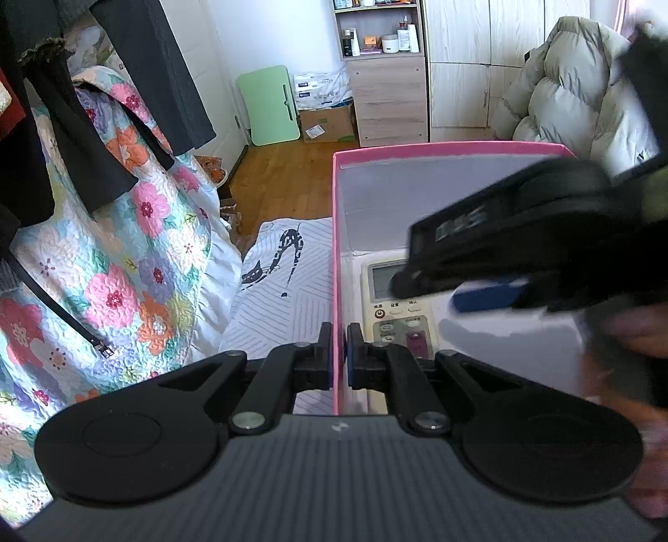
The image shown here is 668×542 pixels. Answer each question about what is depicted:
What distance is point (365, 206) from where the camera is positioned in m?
0.253

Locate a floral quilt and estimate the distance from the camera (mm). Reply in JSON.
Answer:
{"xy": [125, 259], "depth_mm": 683}

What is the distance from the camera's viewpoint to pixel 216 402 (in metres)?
0.067

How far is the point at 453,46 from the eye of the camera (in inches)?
53.28

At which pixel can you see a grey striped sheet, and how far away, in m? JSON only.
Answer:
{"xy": [288, 300], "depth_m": 0.260}

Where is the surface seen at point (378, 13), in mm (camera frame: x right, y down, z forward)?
(230, -1432, 1391)

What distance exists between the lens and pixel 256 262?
30.2cm

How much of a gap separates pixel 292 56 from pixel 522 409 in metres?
2.163

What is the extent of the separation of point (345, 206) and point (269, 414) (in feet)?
0.684

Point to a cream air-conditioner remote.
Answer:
(395,304)

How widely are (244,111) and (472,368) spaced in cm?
235.5

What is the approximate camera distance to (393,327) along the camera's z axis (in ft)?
0.737

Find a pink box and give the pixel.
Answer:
(418, 147)

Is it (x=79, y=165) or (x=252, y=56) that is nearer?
(x=79, y=165)

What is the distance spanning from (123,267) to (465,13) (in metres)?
1.887

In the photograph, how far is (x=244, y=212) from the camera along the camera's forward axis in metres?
1.626

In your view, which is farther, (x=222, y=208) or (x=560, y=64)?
(x=222, y=208)

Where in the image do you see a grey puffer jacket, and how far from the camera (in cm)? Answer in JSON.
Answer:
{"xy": [576, 96], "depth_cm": 59.8}

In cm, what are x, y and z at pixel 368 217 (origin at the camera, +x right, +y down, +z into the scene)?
(2.5, -3.6, 26.0)

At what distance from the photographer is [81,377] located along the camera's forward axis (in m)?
0.509

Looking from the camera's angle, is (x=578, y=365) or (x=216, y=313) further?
(x=216, y=313)

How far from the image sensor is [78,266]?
0.484 metres
